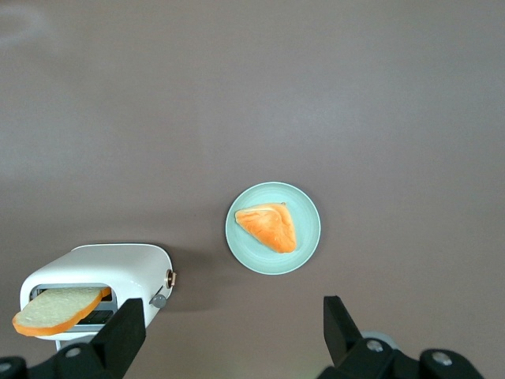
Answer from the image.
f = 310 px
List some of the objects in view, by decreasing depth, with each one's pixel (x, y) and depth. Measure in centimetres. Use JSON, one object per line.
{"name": "light green plate", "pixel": [249, 252], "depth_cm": 66.2}
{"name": "bread slice", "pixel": [272, 225], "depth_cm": 61.8}
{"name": "white toaster", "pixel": [145, 272], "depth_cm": 55.1}
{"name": "bread slice", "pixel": [54, 311], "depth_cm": 47.6}

